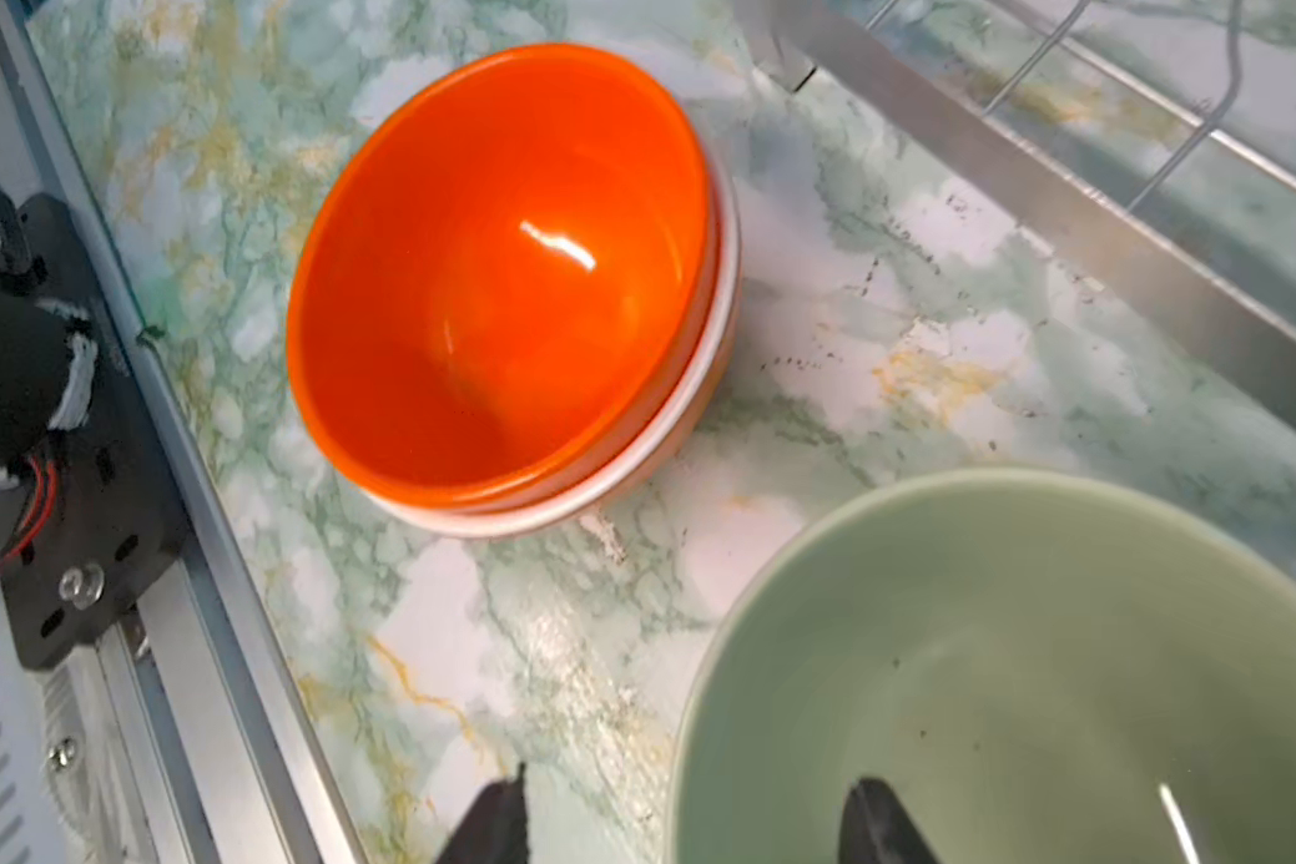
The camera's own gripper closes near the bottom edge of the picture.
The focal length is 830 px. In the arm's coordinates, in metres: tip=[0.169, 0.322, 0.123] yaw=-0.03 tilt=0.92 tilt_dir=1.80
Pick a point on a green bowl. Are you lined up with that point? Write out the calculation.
Green bowl: pixel (1190, 811)
Going straight down, the gripper lands at: (792, 795)
Gap right in the image ≈ 0.073 m
Gap up in the image ≈ -0.001 m
Image right, in the arm's axes = (cos(yaw), sin(yaw)) = (cos(-0.03), sin(-0.03)) = (1.000, -0.030)
Image up, in the arm's axes = (-sin(yaw), cos(yaw)) = (0.030, 1.000)
Move = gap right × image right + gap up × image up = 0.073 × (1.000, -0.030) + (-0.001) × (0.030, 1.000) = (0.073, -0.003) m
Target = tip + move = (0.169, 0.322) + (0.073, -0.003) = (0.242, 0.319) m
Distance to move = √(0.073² + (-0.003)²) = 0.073 m
Lined up (within 0.02 m)? 0.073 ≥ 0.02, so no
